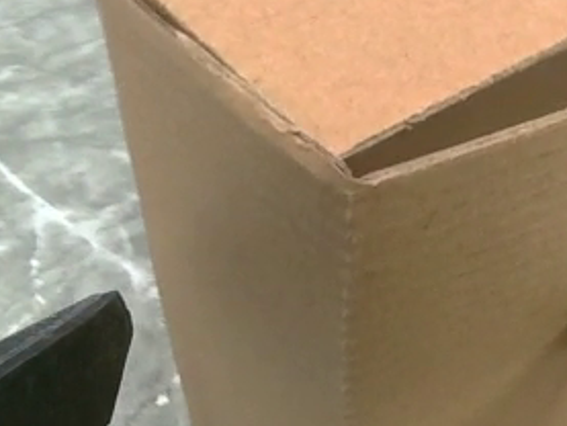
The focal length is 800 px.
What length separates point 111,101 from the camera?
37.9cm

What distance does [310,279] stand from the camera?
0.112 metres

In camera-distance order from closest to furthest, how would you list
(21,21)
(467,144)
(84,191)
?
1. (467,144)
2. (84,191)
3. (21,21)

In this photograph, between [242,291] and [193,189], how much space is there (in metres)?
0.019

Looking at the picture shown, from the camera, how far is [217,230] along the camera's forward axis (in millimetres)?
132

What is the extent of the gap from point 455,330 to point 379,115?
0.043 meters

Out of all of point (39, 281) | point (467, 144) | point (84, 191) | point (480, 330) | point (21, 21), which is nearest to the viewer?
point (467, 144)

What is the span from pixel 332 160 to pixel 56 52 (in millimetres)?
327

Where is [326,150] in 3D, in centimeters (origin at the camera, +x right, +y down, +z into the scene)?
(0.5, -0.7, 9.3)

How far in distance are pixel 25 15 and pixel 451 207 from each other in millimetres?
347

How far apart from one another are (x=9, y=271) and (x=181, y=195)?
190 mm

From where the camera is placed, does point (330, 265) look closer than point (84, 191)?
Yes

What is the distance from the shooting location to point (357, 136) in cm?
9.5

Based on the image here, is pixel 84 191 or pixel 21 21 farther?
pixel 21 21

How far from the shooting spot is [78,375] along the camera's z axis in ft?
0.432

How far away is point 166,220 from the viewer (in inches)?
6.02

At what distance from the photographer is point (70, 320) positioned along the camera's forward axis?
0.437ft

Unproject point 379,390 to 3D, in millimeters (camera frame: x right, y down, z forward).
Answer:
(15, 28, 125)

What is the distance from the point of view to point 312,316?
0.118m

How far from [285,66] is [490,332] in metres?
0.058

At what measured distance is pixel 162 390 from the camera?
11.41 inches

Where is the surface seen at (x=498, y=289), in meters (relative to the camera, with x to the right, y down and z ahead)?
(0.034, 0.012, 0.122)

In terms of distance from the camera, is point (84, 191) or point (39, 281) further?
point (84, 191)
